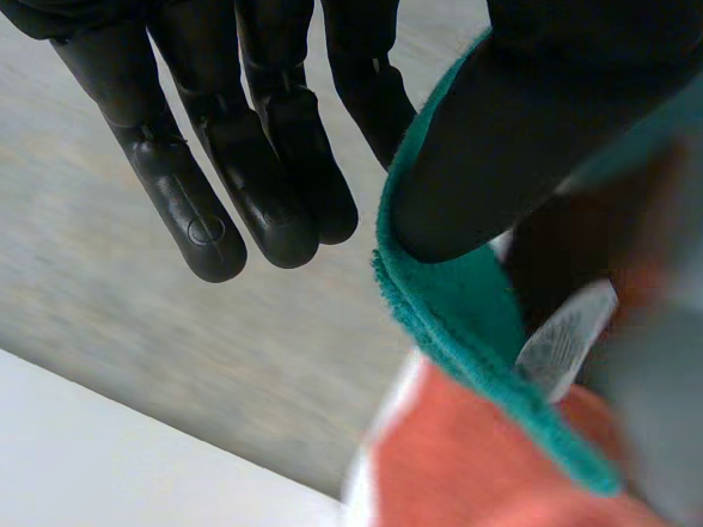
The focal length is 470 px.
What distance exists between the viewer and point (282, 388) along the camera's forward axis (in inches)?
23.87

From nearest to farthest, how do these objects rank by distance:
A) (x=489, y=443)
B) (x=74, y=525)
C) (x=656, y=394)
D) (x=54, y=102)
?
(x=656, y=394), (x=489, y=443), (x=74, y=525), (x=54, y=102)

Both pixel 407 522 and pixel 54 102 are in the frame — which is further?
pixel 54 102

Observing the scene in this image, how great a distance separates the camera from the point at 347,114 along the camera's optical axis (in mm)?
576

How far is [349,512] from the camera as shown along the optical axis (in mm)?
562

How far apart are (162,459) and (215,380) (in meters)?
0.11

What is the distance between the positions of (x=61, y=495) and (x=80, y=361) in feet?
0.63

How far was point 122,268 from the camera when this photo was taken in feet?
1.89

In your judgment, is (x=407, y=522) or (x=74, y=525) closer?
(x=407, y=522)

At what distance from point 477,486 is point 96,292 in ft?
1.63

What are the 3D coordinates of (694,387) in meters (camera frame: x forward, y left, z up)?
(0.207, -0.151, -0.055)

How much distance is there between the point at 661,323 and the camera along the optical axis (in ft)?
0.79

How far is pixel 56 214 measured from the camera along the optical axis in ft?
1.85

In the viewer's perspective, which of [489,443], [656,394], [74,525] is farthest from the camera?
[74,525]

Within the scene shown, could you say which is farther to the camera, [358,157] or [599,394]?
[358,157]

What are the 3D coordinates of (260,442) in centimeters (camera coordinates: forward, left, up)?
(61.2, 12.1, -23.7)

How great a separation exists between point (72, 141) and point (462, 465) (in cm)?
55.3

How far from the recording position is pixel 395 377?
61.5cm

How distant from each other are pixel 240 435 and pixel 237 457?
0.090 ft

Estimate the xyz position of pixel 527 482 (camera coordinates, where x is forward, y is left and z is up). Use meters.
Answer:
(0.265, -0.100, -0.125)

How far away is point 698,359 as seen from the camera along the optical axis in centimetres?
21.2

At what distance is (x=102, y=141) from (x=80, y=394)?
0.31 metres

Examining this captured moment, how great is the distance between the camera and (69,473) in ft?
1.50
